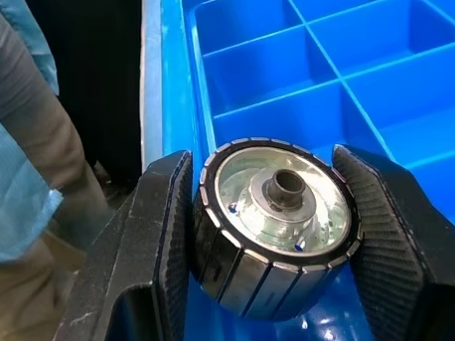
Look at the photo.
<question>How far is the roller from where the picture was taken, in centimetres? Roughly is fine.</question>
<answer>8 cm</answer>
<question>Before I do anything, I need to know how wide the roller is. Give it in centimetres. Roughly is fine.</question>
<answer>3 cm</answer>
